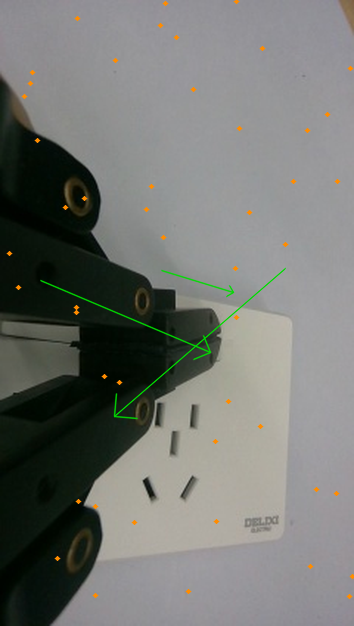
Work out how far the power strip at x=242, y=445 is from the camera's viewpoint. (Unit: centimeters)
approx. 12 cm

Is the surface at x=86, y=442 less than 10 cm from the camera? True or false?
true

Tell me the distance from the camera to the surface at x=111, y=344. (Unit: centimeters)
approx. 9 cm

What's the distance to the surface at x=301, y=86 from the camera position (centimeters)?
approx. 20 cm

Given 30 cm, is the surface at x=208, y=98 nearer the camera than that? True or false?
true

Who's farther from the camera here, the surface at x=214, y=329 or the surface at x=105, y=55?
the surface at x=105, y=55

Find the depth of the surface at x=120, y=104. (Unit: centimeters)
approx. 15 cm

